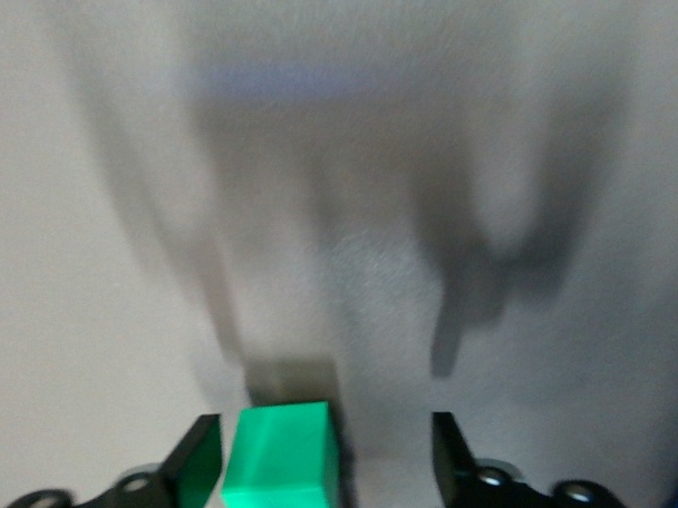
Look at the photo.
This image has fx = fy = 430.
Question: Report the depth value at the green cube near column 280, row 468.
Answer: 14.8 centimeters.

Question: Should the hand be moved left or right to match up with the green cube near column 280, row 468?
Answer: Left.

